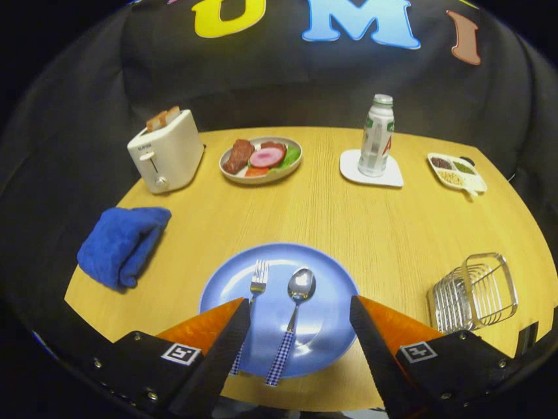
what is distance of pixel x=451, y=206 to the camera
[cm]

approx. 34.1 cm

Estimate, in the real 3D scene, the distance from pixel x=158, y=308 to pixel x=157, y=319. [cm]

approx. 2.2 cm

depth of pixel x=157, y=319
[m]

approx. 0.248 m

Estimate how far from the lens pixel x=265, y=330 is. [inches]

approx. 8.8 in

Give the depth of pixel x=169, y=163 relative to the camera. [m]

approx. 0.435 m

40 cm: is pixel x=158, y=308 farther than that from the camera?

nope

